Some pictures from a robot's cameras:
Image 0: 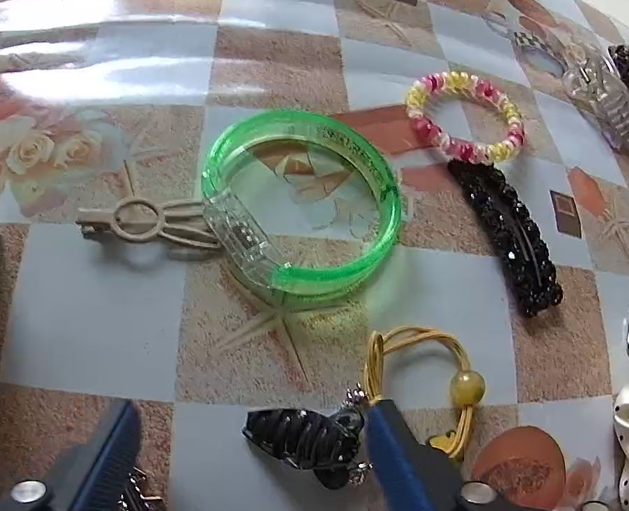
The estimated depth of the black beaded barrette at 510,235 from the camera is 176 mm.
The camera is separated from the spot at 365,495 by 130 mm.
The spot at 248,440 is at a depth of 130 mm.
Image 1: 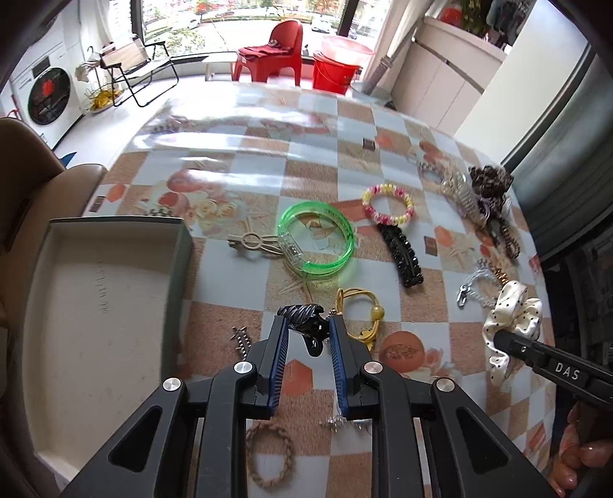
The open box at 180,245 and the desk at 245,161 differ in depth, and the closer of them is the open box.
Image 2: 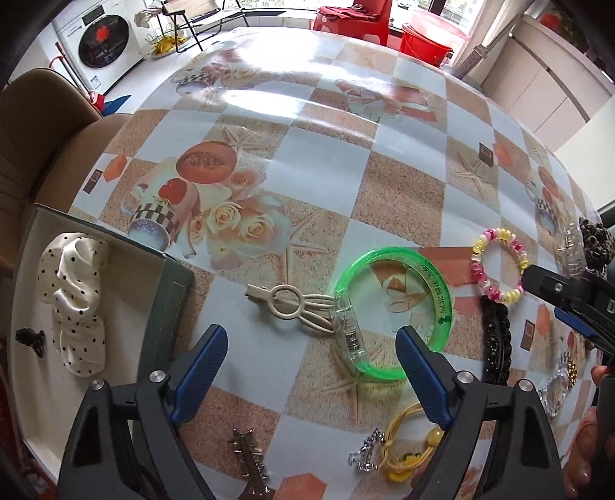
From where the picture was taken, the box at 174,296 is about 114 mm away.
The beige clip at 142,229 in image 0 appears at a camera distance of 150 mm.
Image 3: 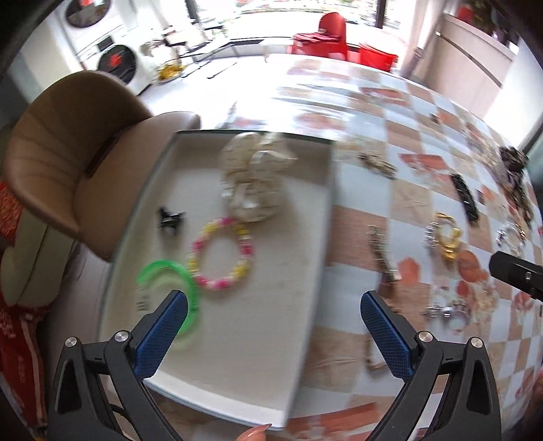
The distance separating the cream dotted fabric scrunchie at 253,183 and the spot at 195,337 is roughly 163 mm.
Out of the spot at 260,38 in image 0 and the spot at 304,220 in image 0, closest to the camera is the spot at 304,220 in image 0.
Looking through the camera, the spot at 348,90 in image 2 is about 180 mm away.
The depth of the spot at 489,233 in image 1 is 301 mm.
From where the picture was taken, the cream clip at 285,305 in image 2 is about 131 mm away.
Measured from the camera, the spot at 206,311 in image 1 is 189 mm away.
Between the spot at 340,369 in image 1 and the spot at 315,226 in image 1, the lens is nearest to the spot at 340,369 in image 1.
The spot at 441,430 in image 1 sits 48 mm from the camera.
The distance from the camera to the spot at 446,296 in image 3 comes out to 168 mm.
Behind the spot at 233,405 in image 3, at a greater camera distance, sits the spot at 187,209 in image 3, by 87 mm.
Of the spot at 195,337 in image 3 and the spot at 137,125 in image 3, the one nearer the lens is the spot at 195,337 in image 3.
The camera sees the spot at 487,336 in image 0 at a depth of 164 mm.
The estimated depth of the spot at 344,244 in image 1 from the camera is 240 mm.
